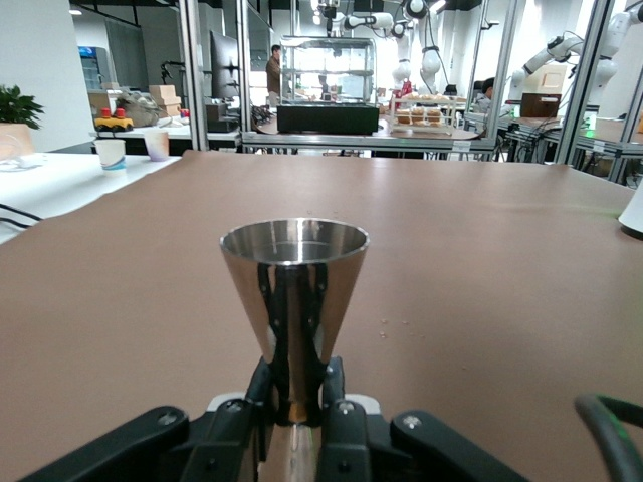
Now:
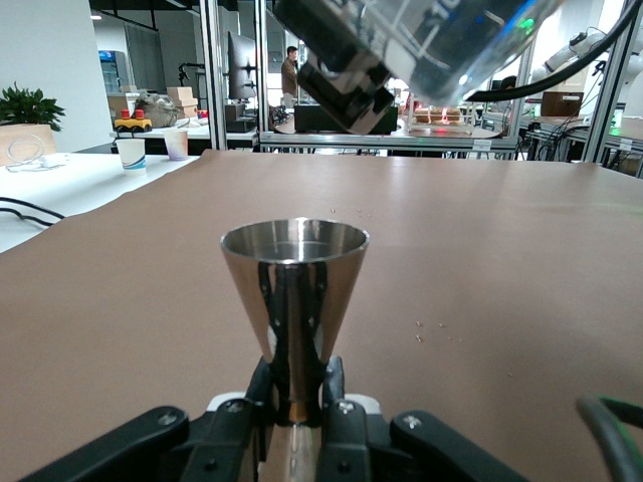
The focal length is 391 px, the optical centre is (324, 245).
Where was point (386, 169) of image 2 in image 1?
[366, 170]
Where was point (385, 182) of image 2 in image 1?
[365, 183]
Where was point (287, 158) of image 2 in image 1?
[269, 158]
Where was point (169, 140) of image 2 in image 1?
[149, 140]
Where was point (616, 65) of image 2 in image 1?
[585, 69]
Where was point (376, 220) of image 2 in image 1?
[351, 221]
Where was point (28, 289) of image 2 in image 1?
[3, 291]
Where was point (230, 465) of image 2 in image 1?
on the gripper
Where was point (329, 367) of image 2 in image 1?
on the gripper
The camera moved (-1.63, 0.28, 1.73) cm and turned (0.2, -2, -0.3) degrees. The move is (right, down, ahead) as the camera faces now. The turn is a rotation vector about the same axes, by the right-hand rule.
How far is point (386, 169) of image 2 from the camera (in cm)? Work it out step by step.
Match in image 1: (366, 170)
Lens distortion: small
With the camera's turn undone = (366, 170) rotated by (-0.2, 2, 0.3) degrees = (380, 171)
Shift in x = 380 − 386 = -6 px, too small to triangulate
Depth ≈ 105.5 cm
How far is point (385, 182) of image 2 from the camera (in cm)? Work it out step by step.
Match in image 1: (365, 183)
Lens distortion: small
With the camera's turn undone = (365, 183) rotated by (-0.2, 2, 0.3) degrees = (379, 184)
Shift in x = 379 − 385 = -6 px, too small to triangulate
Depth ≈ 89.9 cm
